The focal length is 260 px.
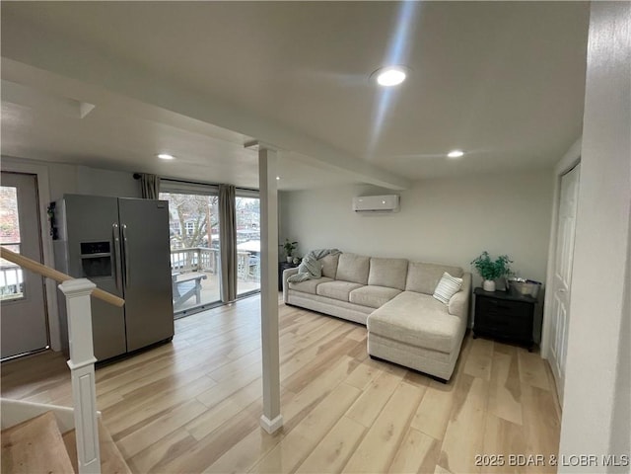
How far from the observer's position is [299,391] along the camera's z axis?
2424 millimetres

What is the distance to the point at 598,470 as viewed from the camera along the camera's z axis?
1.44 ft

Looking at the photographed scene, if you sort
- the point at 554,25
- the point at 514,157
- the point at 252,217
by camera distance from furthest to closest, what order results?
the point at 252,217
the point at 514,157
the point at 554,25

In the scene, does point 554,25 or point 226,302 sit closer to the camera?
point 554,25

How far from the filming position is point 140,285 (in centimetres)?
308

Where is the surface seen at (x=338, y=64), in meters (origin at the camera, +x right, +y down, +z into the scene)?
(0.10, -0.72, 1.10)

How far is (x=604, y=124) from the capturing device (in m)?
0.48

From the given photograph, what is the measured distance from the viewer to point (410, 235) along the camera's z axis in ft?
14.2

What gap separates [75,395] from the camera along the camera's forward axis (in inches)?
46.8

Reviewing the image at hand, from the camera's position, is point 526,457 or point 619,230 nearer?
point 619,230

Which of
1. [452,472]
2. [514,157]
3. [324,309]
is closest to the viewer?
[452,472]

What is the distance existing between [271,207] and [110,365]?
8.55 feet

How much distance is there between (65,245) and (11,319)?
3.85 ft

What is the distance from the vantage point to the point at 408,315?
2914 millimetres

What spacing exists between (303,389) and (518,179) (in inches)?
142

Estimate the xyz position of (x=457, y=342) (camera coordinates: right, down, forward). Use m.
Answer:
(1.53, 1.13, 2.84)

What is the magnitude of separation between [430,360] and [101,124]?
3.34m

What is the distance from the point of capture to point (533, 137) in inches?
79.7

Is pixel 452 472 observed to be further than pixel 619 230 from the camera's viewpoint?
Yes

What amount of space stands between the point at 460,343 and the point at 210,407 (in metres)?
2.78

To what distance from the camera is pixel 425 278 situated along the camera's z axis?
3.87 meters

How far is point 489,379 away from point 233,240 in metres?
4.04

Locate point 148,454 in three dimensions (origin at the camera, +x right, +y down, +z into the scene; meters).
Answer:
(-1.12, 1.46, 1.77)
